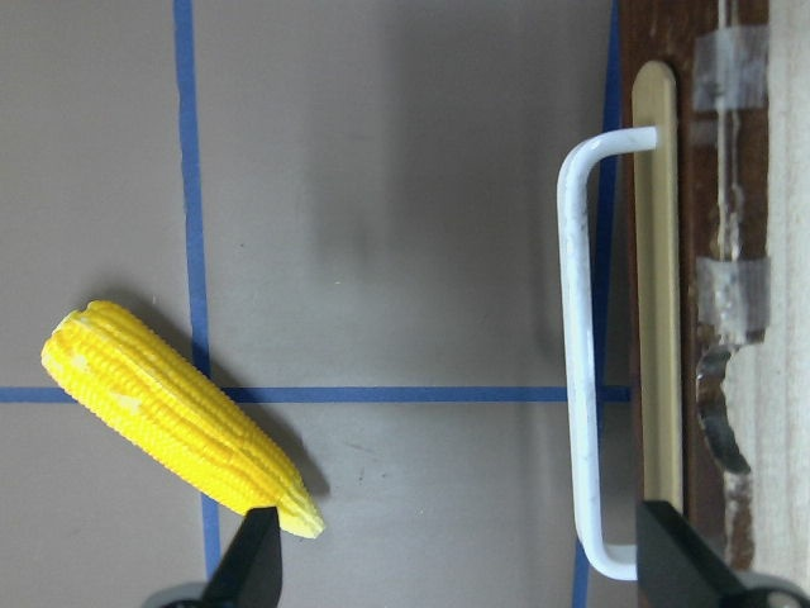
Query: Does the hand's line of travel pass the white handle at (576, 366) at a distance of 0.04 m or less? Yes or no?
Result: no
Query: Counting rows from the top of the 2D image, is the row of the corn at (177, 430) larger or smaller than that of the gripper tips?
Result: The row number is smaller for the corn at (177, 430).
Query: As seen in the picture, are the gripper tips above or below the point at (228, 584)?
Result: The gripper tips appear above the point at (228, 584) in the picture.
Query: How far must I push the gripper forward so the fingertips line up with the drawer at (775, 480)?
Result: About 0.026 m along the axis.
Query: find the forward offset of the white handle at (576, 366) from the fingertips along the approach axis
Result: Around 0.056 m to go.
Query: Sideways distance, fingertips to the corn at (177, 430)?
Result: Around 0.137 m to the left.
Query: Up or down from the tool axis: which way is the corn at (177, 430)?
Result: For pointing at the corn at (177, 430), the required vertical shift in the tool frame is down.
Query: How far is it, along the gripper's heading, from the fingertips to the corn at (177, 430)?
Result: 0.150 m more.
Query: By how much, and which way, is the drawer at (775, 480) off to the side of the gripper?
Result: For the drawer at (775, 480): 0.103 m to the right.
